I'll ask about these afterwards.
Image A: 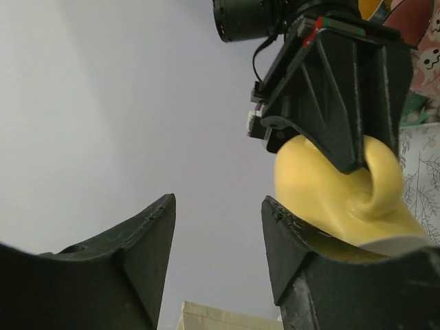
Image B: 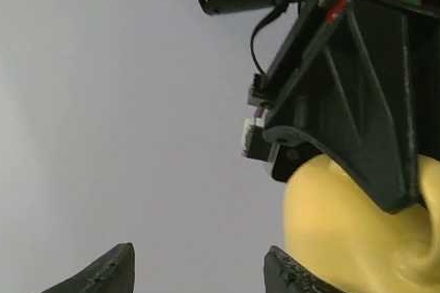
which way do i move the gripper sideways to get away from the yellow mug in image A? left
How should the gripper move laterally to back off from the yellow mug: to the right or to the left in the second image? left
